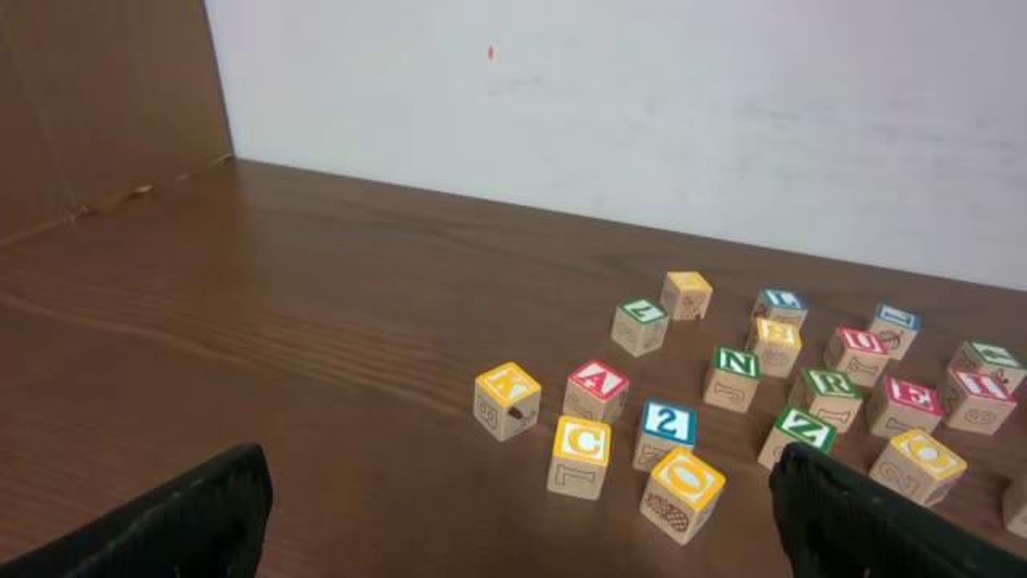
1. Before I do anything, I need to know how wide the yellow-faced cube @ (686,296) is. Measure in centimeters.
4.1 cm
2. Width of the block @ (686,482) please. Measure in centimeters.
3.4 cm
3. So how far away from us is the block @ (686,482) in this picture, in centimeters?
26.5 cm
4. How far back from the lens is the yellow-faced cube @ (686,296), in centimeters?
43.3 cm
